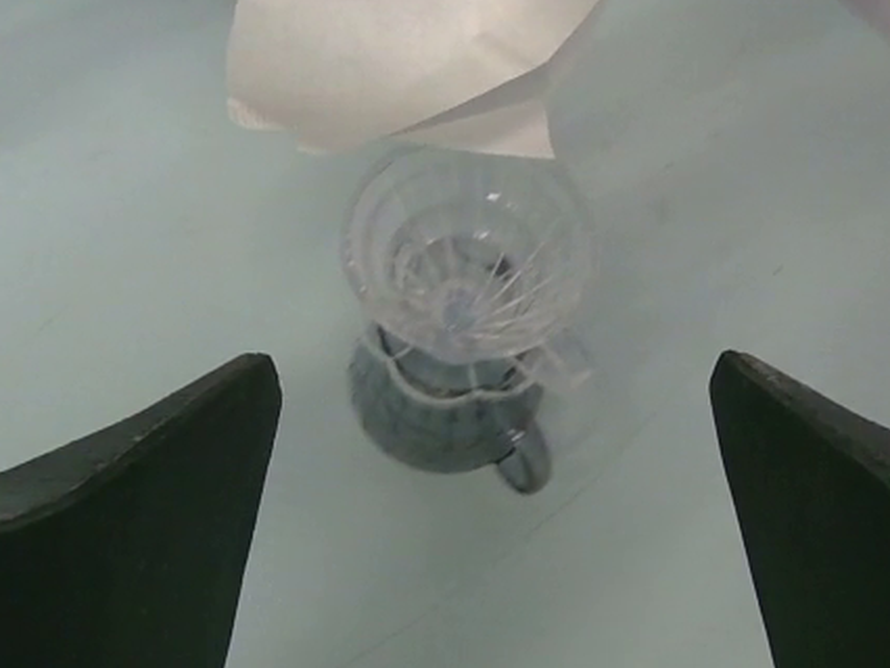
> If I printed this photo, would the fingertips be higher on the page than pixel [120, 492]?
yes
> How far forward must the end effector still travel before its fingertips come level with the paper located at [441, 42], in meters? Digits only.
0.129
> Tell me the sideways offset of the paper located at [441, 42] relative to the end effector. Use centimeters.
left by 1.6
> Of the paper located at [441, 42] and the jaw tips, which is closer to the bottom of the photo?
the jaw tips
